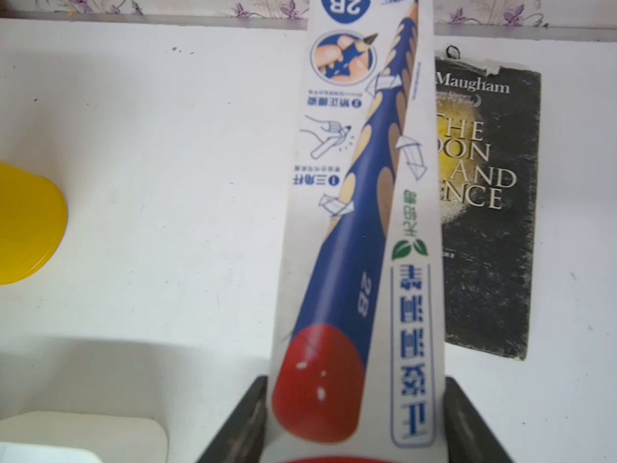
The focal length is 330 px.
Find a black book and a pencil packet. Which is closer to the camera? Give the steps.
Black book: pixel (487, 105), depth ≈ 27.5 cm
Pencil packet: pixel (356, 439), depth ≈ 7.7 cm
Depths: 7.7 < 27.5
Answer: pencil packet
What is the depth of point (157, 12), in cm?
37.1
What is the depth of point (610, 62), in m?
0.309
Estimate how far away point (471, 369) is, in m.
0.242
